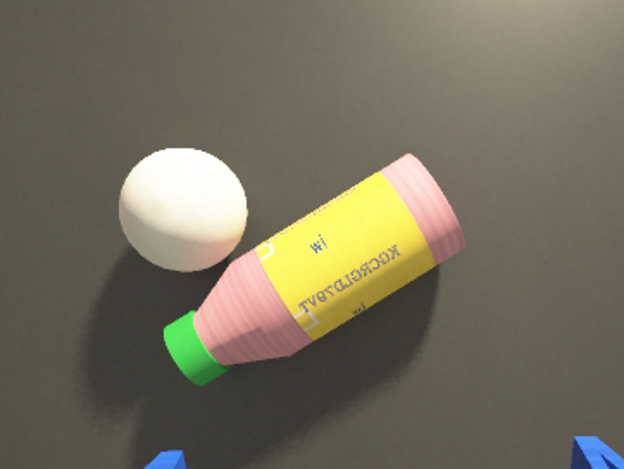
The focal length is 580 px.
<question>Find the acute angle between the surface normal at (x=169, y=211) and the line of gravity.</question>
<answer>about 11°</answer>
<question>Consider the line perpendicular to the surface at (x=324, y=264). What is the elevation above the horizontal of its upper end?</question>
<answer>about 89°</answer>
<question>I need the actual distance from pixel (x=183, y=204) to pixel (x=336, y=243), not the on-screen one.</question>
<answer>about 0.06 metres</answer>
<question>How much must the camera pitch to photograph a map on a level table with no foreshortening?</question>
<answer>about 9°</answer>
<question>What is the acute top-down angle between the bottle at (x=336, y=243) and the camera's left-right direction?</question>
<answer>about 31°</answer>
